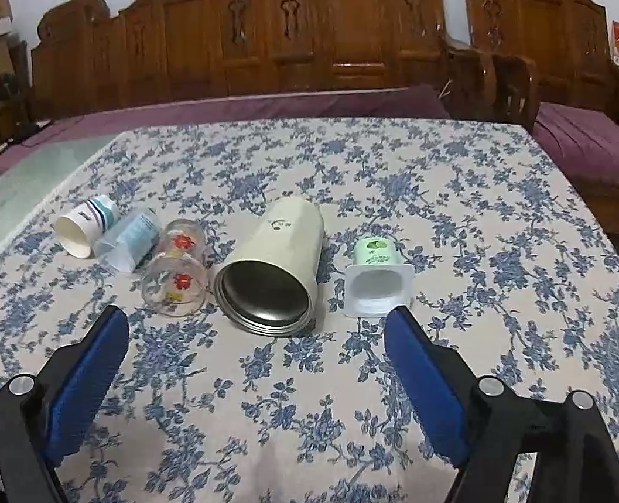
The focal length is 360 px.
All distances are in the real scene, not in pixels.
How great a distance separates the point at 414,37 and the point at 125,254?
126.6cm

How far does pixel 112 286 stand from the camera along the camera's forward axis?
0.39 meters

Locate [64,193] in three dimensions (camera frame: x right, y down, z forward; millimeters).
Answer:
(-482, -107, 590)

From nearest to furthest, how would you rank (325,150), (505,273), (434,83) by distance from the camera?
(505,273)
(325,150)
(434,83)

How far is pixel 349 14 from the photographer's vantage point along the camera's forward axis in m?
1.14

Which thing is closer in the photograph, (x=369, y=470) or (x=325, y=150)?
(x=369, y=470)

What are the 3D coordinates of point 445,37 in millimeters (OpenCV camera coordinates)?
(515, -736, 1058)

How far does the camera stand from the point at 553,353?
284mm

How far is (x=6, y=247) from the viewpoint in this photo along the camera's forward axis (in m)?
0.46

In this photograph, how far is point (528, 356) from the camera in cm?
28.9

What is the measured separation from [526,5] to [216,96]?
1.37 metres

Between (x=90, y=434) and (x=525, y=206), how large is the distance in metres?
0.59

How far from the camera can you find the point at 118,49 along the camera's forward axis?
131.8cm

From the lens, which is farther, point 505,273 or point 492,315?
point 505,273

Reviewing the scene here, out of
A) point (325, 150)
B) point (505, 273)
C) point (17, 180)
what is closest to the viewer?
point (505, 273)

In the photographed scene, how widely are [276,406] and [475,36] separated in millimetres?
1423

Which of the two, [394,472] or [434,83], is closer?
[394,472]

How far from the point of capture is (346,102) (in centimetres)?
113.7

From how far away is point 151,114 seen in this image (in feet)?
4.21

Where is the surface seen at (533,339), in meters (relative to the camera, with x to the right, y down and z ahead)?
(0.224, 0.091, 0.301)

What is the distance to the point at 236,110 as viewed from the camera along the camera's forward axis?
1.18 m

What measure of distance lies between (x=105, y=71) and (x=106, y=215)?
1.41m

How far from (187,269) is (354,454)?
23.6cm
